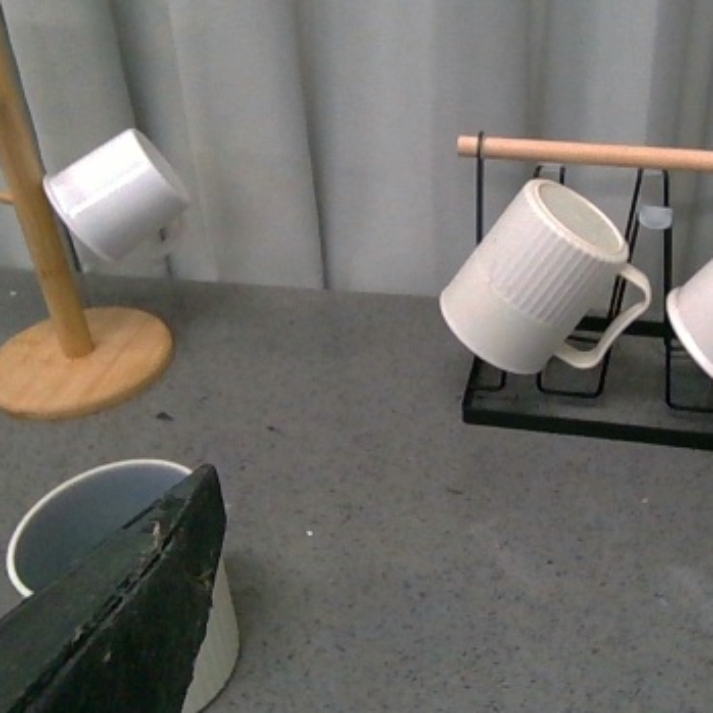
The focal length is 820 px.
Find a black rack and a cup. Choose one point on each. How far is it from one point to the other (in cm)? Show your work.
Black rack: at (648, 395), depth: about 57.3 cm
Cup: at (548, 262), depth: about 46.6 cm
Gap in the image plane: about 11.9 cm
Depth gap = 57.3 - 46.6 = 10.7 cm
Total distance = sqrt(gap in the image plane^2 + depth gap^2) = sqrt(11.9^2 + 10.7^2) = 16.0 cm
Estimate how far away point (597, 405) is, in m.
0.564
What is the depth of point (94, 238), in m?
0.528
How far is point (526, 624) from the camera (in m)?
0.414
